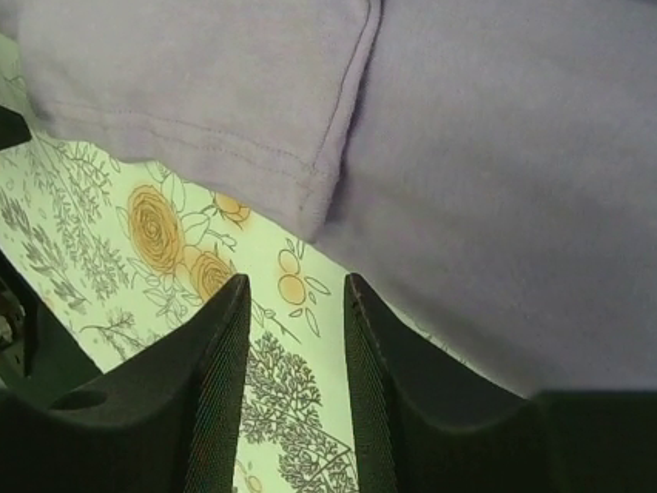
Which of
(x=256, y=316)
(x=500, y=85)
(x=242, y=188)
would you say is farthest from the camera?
(x=256, y=316)

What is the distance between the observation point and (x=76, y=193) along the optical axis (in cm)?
29.4

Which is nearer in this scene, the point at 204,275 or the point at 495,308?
the point at 495,308

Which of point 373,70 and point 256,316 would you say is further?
point 256,316

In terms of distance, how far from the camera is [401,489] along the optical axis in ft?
0.208

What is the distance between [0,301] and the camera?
1.292 feet

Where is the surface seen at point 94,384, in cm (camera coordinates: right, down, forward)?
(-3.2, 1.9, 8.3)

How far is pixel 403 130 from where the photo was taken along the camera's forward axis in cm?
16.1

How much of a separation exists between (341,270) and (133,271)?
0.418ft

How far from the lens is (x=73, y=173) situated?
0.291 m

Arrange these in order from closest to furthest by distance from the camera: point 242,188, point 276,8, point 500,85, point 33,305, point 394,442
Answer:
point 394,442
point 500,85
point 276,8
point 242,188
point 33,305

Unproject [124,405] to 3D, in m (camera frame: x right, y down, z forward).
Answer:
(-0.024, 0.019, 0.072)

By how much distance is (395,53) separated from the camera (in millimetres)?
158

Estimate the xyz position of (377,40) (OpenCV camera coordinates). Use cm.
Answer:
(1.3, -5.5, 16.0)

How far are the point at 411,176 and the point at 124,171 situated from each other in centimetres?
14.8

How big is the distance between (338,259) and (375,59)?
0.064 meters

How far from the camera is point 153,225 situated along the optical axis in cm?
25.7

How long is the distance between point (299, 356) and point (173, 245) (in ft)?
0.244

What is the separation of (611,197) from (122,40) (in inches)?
6.78

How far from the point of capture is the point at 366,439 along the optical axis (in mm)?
99

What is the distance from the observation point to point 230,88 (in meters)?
0.189

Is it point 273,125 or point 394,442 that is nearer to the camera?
point 394,442
